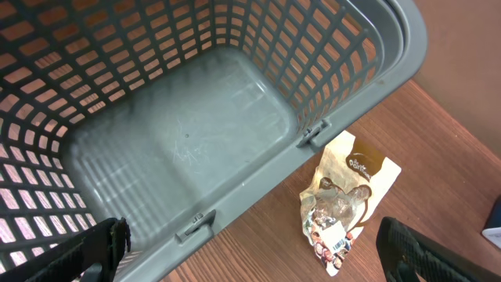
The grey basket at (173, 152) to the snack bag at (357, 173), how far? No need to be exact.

31 cm

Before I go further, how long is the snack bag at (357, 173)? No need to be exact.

20 cm

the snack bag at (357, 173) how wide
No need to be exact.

12 cm

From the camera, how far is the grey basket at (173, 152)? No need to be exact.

42 cm

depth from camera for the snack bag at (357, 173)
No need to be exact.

43 cm

